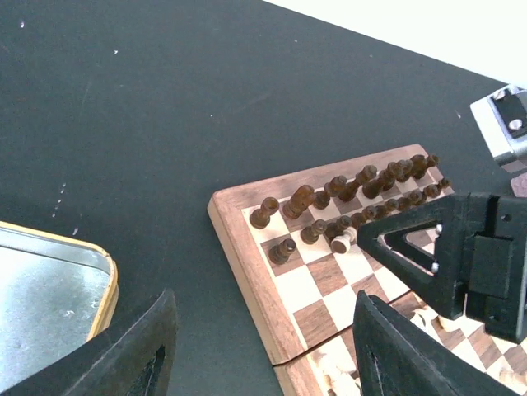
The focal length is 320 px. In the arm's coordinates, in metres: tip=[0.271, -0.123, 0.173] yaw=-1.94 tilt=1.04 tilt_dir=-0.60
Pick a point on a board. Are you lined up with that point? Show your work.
Board: pixel (300, 300)
Spot straight below the gripper: (181, 360)
Offset right in the image ≈ 0.083 m
Offset up in the image ≈ 0.044 m
Image right, in the arm's axes = (cos(yaw), sin(yaw)) = (cos(-1.94), sin(-1.94)) = (-0.361, -0.933)
Image up, in the arm's axes = (-sin(yaw), cos(yaw)) = (0.933, -0.361)
Move = offset right × image right + offset up × image up = 0.083 × (-0.361, -0.933) + 0.044 × (0.933, -0.361) = (0.011, -0.093) m
Goal = tip + move = (0.271, -0.123) + (0.011, -0.093) = (0.282, -0.216) m
Distance to move = √(0.011² + (-0.093)²) = 0.094 m
Lined up (within 0.02 m)? 0.094 ≥ 0.02, so no
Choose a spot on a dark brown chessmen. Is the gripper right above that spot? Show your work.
Dark brown chessmen: pixel (260, 218)
Spot straight below the gripper: (181, 360)
Offset right in the image ≈ 0.043 m
Offset up in the image ≈ 0.102 m
Image right, in the arm's axes = (cos(yaw), sin(yaw)) = (cos(-1.94), sin(-1.94)) = (-0.361, -0.933)
Image up, in the arm's axes = (-sin(yaw), cos(yaw)) = (0.933, -0.361)
Move = offset right × image right + offset up × image up = 0.043 × (-0.361, -0.933) + 0.102 × (0.933, -0.361) = (0.080, -0.077) m
Goal = tip + move = (0.271, -0.123) + (0.080, -0.077) = (0.351, -0.200) m
Distance to move = √(0.080² + (-0.077)²) = 0.111 m
Lined up (within 0.02 m)? 0.111 ≥ 0.02, so no
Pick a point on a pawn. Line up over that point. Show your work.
Pawn: pixel (310, 234)
Spot straight below the gripper: (181, 360)
Offset right in the image ≈ 0.087 m
Offset up in the image ≈ 0.096 m
Image right, in the arm's axes = (cos(yaw), sin(yaw)) = (cos(-1.94), sin(-1.94)) = (-0.361, -0.933)
Image up, in the arm's axes = (-sin(yaw), cos(yaw)) = (0.933, -0.361)
Move = offset right × image right + offset up × image up = 0.087 × (-0.361, -0.933) + 0.096 × (0.933, -0.361) = (0.058, -0.116) m
Goal = tip + move = (0.271, -0.123) + (0.058, -0.116) = (0.329, -0.239) m
Distance to move = √(0.058² + (-0.116)²) = 0.130 m
Lined up before moving (within 0.02 m)? 0.130 ≥ 0.02, so no
